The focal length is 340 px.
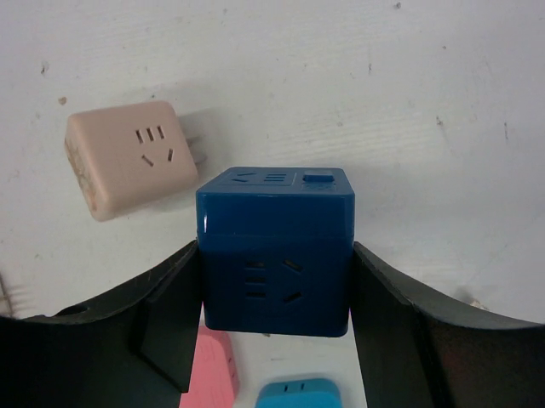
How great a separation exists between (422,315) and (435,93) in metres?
0.197

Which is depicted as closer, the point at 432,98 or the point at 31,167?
the point at 432,98

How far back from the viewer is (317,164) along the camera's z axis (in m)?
0.235

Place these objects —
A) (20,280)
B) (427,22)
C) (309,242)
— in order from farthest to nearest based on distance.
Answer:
(20,280)
(427,22)
(309,242)

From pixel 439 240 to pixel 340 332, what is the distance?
0.138m

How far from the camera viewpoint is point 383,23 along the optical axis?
0.219 m

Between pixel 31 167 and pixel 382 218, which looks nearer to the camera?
pixel 382 218

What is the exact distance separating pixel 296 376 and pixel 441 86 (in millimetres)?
233

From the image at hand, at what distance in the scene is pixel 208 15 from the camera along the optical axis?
0.755ft

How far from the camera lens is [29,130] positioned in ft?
0.833

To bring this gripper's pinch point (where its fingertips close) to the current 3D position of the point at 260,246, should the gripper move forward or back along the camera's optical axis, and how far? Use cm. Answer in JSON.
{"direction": "back", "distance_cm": 2.7}

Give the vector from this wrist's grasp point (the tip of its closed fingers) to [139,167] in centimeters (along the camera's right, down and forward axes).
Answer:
(-7.5, -4.1, 3.3)

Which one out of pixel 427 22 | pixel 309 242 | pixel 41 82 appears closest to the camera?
pixel 309 242

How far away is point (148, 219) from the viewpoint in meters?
0.252

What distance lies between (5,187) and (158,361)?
0.260 meters

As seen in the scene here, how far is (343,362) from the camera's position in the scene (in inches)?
9.84

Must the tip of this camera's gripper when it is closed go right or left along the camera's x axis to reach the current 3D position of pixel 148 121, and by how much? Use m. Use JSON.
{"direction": "left", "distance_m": 0.073}

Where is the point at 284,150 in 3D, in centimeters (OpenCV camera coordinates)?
(0.4, -4.2, 23.6)

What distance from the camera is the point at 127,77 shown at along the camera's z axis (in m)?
0.241

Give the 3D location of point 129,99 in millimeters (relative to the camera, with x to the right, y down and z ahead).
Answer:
(-110, -80, 243)

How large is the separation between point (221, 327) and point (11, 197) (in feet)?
0.773

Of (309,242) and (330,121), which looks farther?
(330,121)

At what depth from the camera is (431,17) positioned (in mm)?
216

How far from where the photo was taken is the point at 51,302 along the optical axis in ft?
0.885

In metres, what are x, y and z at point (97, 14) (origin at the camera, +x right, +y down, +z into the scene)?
(-0.131, -0.141, 0.238)

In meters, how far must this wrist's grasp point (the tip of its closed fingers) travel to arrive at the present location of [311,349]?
0.137
